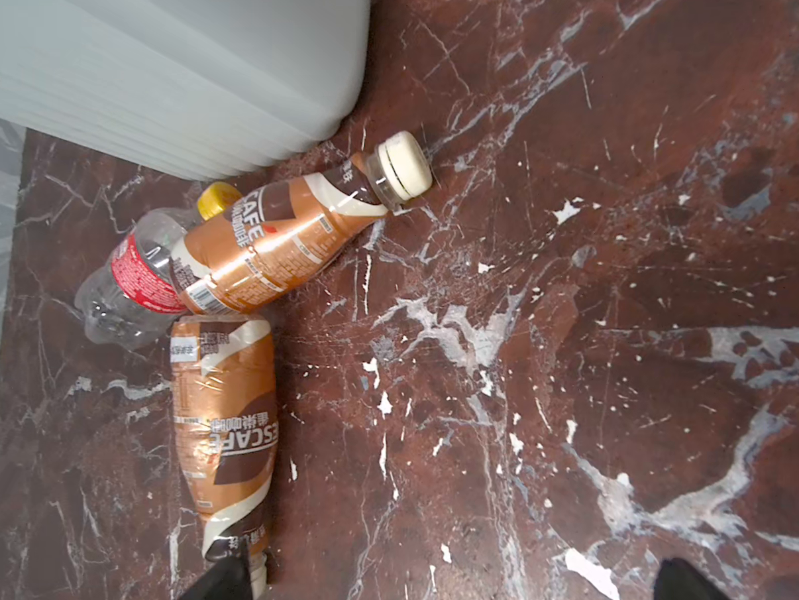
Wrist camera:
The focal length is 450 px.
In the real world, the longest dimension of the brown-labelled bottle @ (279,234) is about 16 cm.
